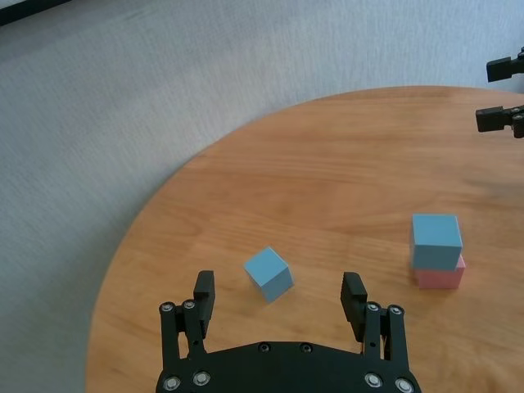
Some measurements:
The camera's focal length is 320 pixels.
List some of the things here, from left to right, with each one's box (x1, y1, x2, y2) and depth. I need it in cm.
- blue cube: [244, 247, 293, 302]; 27.4 cm
- blue cube: [411, 214, 463, 271]; 22.3 cm
- pink cube: [414, 255, 466, 289]; 25.2 cm

